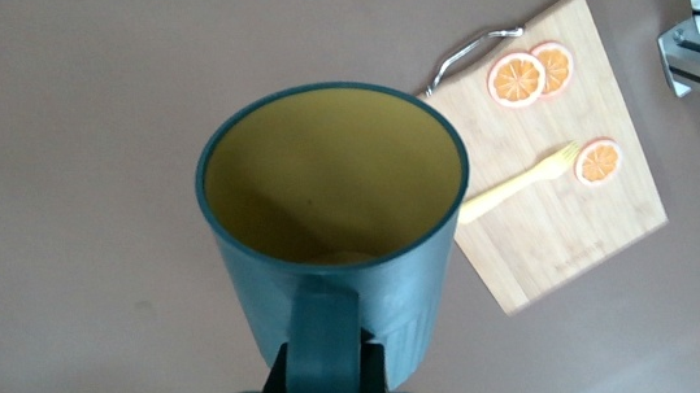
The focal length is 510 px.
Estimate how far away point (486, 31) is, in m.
0.50
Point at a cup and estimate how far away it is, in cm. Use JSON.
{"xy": [330, 183], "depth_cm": 19.3}
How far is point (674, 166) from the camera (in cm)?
62.0
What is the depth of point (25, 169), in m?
0.50
